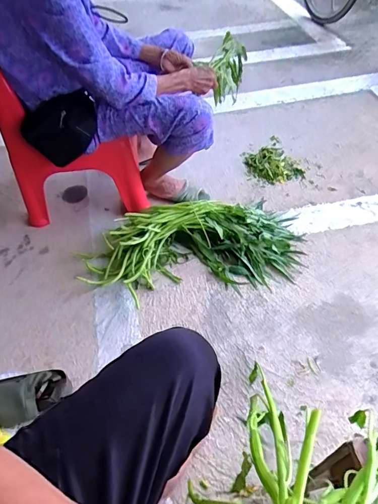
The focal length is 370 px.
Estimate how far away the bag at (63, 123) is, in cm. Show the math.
Edge pixels: (24, 139), (93, 100)
True size ≈ 21.4 cm
Size in pixels = √((93 - 24)² + (139 - 100)²) = 79 px
Depth = focal length · true size / size in pixels = 370 · 21.4 / 79 = 100.2 cm
